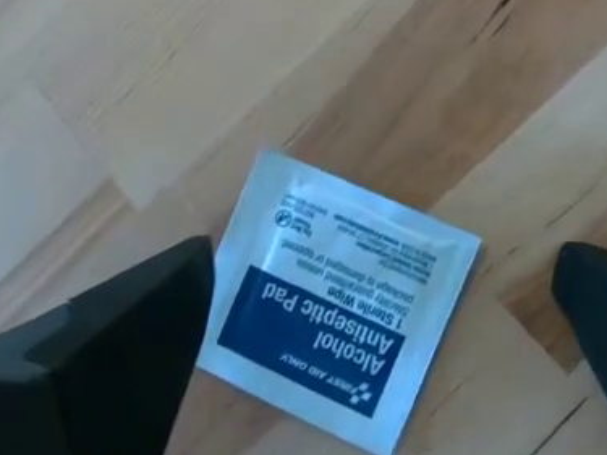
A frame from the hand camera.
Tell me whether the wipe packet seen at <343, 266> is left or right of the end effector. left
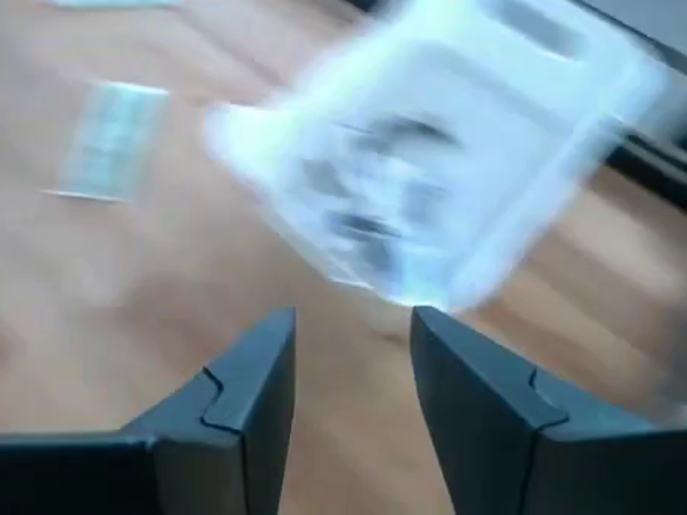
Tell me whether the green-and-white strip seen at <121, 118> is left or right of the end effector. left
